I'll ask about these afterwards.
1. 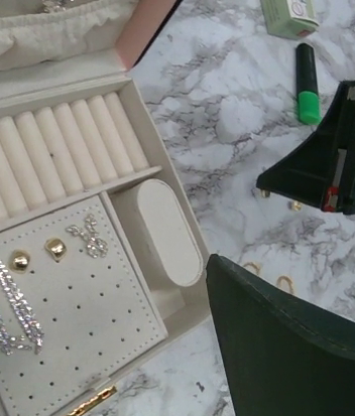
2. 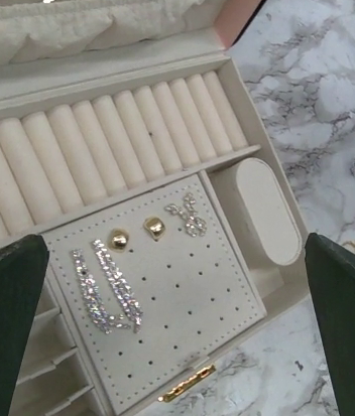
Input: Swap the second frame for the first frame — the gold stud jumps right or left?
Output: left
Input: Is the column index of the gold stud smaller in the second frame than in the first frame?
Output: no
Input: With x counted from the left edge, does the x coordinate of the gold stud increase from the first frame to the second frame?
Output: yes
